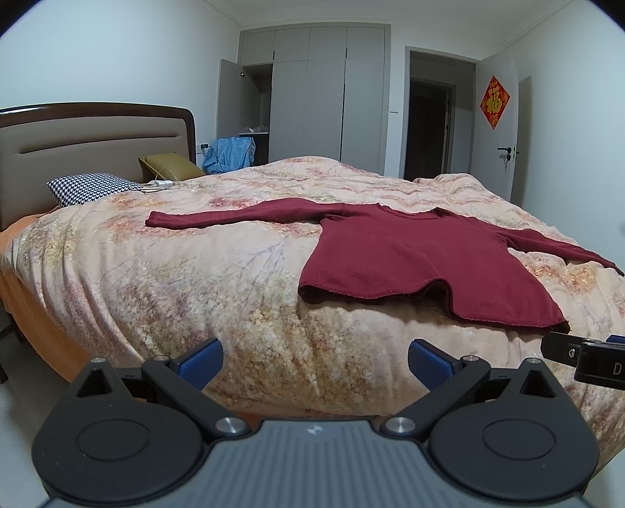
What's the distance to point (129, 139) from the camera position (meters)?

1.405 meters

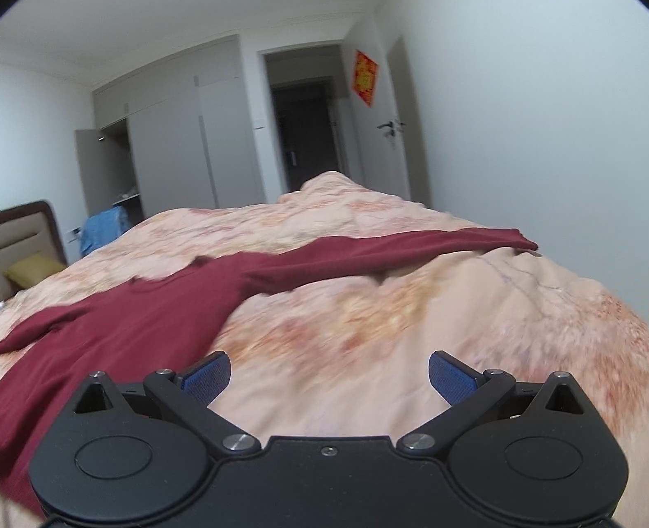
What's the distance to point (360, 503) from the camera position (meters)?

0.041 meters

